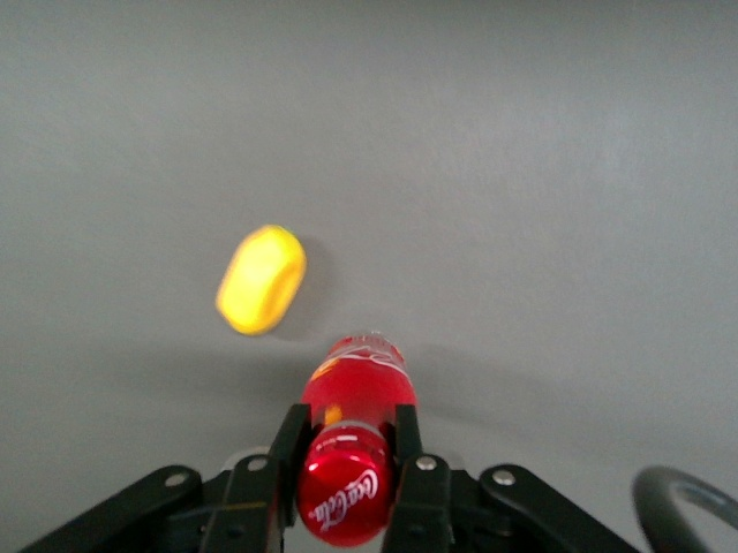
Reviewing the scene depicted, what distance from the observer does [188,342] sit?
0.36 metres

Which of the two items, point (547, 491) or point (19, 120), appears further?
point (19, 120)

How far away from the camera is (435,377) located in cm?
35.3

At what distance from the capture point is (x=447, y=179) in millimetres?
346

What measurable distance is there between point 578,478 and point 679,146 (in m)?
0.27

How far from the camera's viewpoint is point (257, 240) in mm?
320

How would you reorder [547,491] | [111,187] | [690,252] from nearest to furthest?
[547,491]
[690,252]
[111,187]

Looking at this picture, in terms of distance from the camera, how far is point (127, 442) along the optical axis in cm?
37.1

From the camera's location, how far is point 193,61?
1.159 feet

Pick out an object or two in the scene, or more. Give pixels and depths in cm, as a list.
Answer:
- bottle [359,385]: 15.1 cm

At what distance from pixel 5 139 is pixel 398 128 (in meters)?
0.33

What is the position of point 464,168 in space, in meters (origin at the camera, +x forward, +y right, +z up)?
(0.345, 0.070, 0.084)

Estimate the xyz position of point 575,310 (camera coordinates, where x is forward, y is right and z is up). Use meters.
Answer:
(0.344, 0.157, -0.026)

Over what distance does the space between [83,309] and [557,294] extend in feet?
1.27

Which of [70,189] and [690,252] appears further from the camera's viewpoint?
[70,189]

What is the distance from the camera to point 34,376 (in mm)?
373

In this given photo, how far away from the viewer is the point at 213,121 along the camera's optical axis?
0.35 m

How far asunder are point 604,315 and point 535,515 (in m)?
0.29
